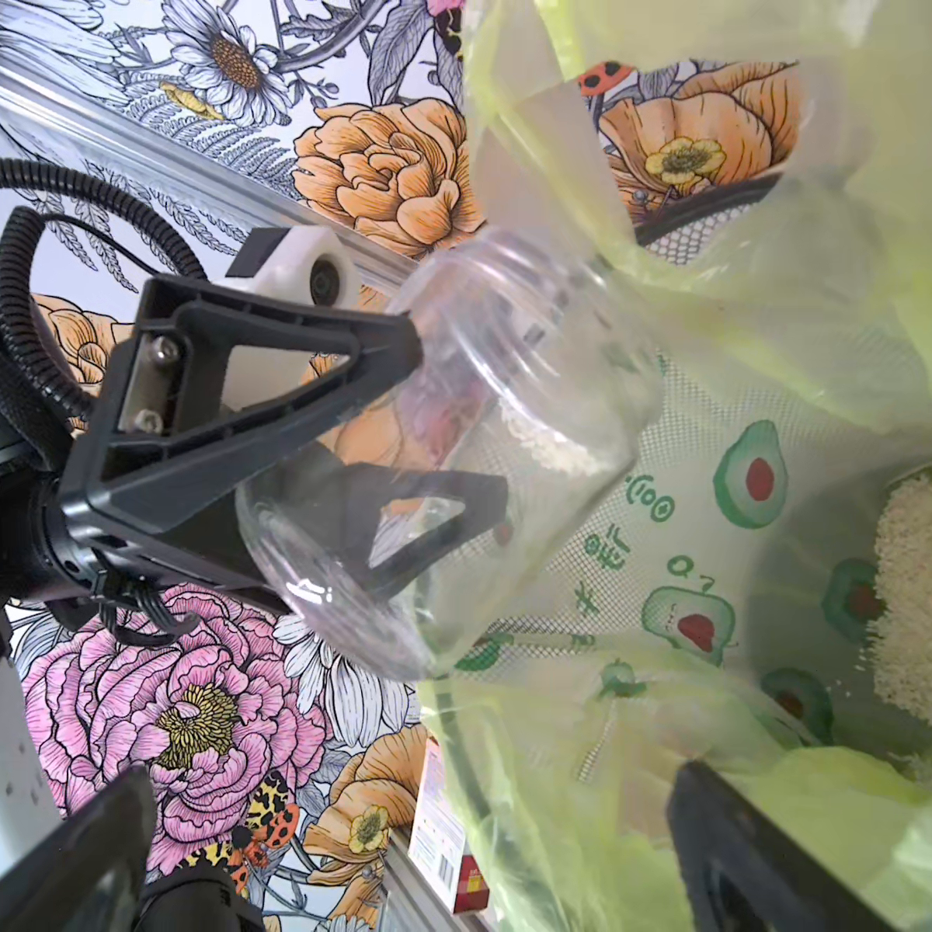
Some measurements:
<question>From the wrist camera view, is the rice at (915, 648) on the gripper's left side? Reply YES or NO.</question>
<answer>NO</answer>
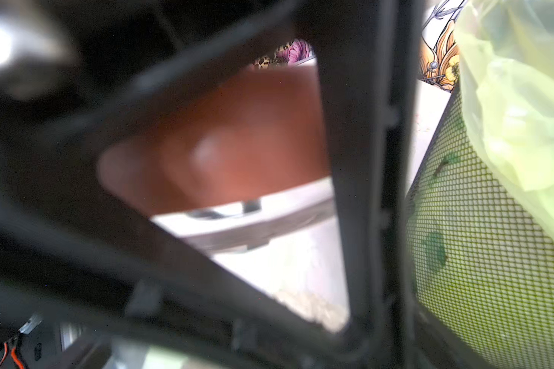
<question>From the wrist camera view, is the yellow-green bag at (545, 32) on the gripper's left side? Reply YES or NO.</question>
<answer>NO</answer>
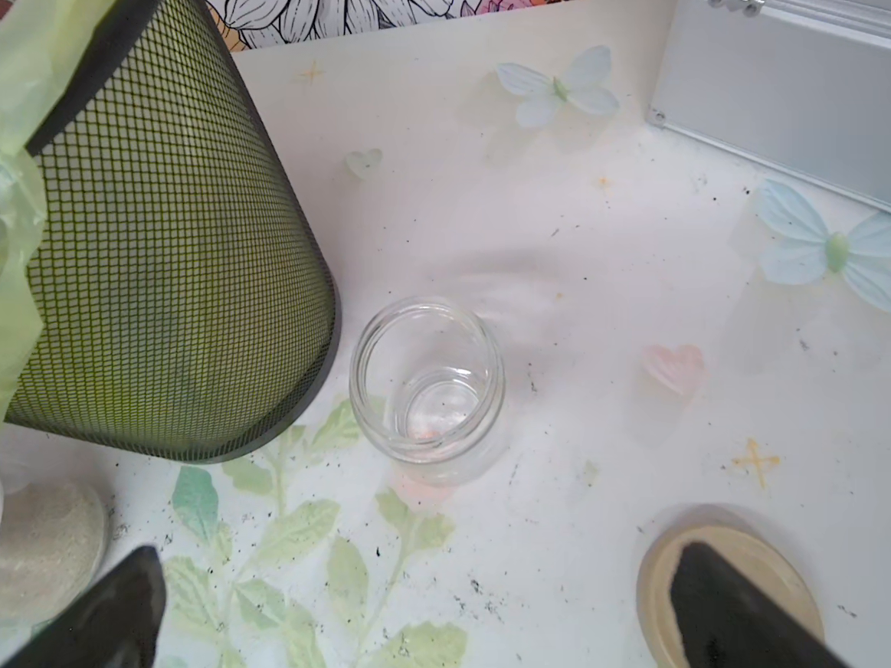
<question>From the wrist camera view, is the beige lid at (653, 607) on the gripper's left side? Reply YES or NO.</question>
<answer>NO</answer>
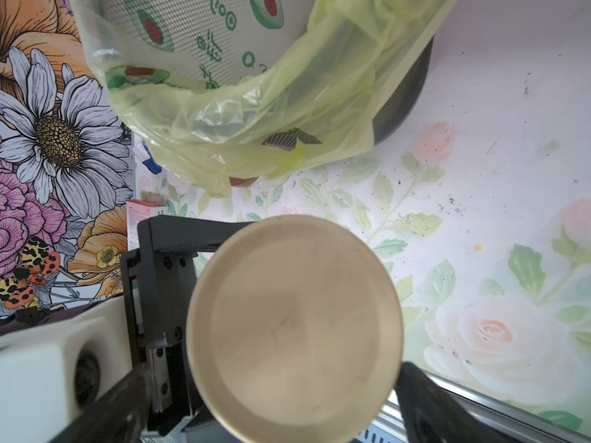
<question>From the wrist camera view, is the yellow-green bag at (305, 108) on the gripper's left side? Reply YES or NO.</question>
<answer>NO</answer>
